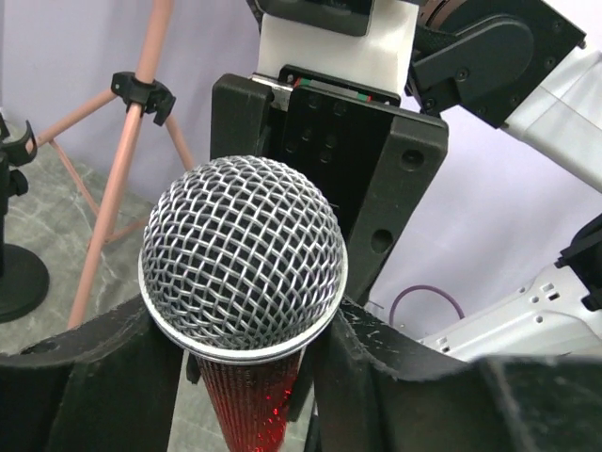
Prompt: the depth at the point at [275, 317] (mm)? Just the number.
Response: 94

Prompt: Which of the two, the point at [160, 98] or the point at [451, 228], is further from the camera?
Response: point at [451, 228]

Prompt: Distance of the point at [14, 215] from the lens (mm)? Just the number.
Response: 536

Prompt: How much distance lies between the point at [3, 51] and the point at [134, 115], point to point (mm)? Just the number.
Response: 451

Prompt: I need to know: is the point at [134, 115] over 500 millimeters from the camera? Yes or no?
Response: no

Prompt: Looking at this photo, what's the depth of the point at [205, 103] (mm)? Just the number.
Response: 632

Prompt: Let me know the depth of the point at [3, 51]. Give it in mm. Just the number.
Response: 643

